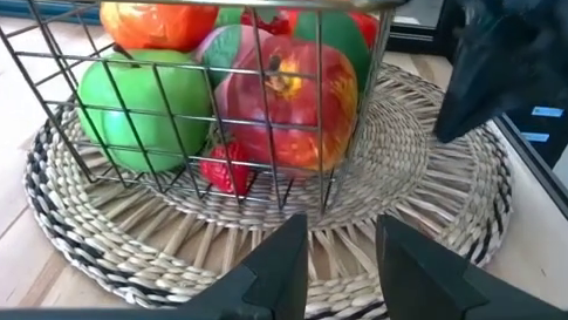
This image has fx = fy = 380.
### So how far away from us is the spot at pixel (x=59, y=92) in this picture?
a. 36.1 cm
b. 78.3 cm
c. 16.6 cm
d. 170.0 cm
a

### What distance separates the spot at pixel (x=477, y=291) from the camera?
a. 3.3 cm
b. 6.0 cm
b

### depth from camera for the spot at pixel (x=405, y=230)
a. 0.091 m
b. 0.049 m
a

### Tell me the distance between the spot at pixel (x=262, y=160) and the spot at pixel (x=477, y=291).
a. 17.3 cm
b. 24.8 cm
a

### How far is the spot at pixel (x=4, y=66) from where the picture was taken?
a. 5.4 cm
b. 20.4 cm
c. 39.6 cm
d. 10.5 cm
c

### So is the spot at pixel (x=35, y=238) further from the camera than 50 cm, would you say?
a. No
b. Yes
a

